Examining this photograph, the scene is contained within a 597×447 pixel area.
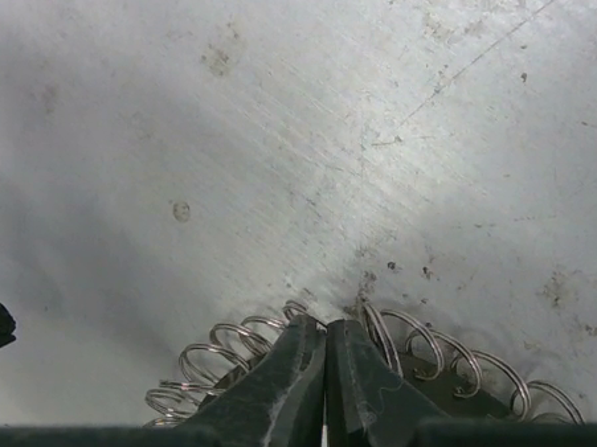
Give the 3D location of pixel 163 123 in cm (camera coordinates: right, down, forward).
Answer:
(-3.9, -2.9, 17.4)

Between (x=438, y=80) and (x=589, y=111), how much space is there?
0.034 meters

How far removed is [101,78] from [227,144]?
4.7 centimetres

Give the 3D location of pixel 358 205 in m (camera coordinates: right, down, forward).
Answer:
(0.016, -0.005, 0.153)

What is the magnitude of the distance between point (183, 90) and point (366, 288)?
0.076 m

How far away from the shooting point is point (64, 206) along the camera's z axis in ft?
0.659

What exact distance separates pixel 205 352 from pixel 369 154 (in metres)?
0.088

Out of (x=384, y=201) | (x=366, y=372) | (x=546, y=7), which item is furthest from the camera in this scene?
(x=384, y=201)

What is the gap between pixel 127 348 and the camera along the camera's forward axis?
0.674 ft

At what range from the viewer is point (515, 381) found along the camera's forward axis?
5.71 inches

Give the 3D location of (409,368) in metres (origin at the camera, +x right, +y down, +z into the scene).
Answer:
(0.031, 0.041, 0.158)

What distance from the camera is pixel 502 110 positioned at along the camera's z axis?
131 mm

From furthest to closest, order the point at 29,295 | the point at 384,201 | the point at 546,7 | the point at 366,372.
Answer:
1. the point at 29,295
2. the point at 384,201
3. the point at 546,7
4. the point at 366,372

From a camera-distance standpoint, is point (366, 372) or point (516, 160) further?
point (516, 160)

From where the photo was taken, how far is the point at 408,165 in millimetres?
144

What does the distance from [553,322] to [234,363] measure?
0.099m

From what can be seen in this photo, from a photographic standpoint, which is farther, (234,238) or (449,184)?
(234,238)

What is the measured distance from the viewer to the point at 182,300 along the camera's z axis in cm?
18.9

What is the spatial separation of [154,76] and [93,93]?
24 millimetres

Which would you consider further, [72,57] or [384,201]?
[72,57]

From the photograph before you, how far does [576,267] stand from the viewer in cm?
13.2

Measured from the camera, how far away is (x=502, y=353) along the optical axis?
145mm

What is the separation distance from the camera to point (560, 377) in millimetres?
140
